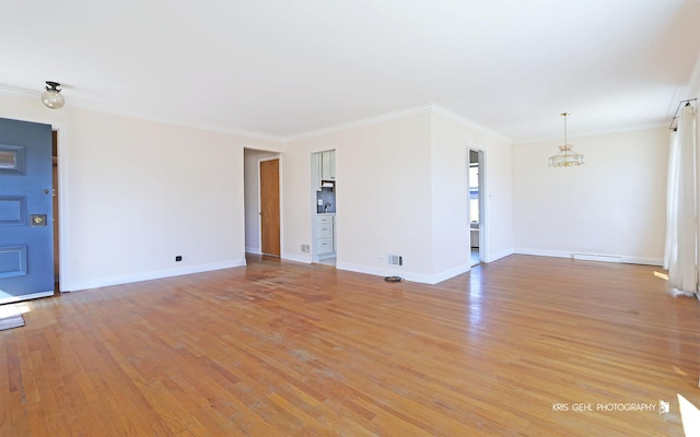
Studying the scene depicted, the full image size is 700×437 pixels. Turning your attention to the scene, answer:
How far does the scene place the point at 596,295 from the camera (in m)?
4.26

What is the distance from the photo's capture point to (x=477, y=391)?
2.09 metres

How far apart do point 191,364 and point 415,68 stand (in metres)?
3.42

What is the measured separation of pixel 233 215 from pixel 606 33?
587cm

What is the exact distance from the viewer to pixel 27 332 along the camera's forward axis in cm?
313

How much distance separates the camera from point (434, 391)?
210 centimetres

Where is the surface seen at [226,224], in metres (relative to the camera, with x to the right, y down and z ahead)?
(-2.32, 0.11, 6.30)

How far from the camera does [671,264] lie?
451 cm

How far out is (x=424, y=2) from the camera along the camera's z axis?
93.7 inches

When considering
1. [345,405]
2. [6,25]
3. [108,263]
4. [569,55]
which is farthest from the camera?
[108,263]

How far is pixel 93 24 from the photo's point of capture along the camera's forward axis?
2.63 meters

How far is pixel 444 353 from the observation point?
8.66 ft

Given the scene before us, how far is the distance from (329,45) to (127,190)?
3.99 meters

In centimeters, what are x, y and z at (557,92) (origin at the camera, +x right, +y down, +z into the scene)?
(268, -164, 432)

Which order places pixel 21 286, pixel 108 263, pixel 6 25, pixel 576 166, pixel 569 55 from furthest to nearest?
1. pixel 576 166
2. pixel 108 263
3. pixel 21 286
4. pixel 569 55
5. pixel 6 25

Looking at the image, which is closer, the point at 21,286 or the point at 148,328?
the point at 148,328

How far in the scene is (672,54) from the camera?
3250 millimetres

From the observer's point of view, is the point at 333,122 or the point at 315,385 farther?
the point at 333,122

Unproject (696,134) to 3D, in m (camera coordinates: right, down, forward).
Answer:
(4.18, -1.01, 4.03)

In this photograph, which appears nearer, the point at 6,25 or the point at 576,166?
the point at 6,25

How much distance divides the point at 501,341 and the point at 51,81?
5.49m

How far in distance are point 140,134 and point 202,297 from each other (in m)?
2.84

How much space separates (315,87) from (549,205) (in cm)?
599
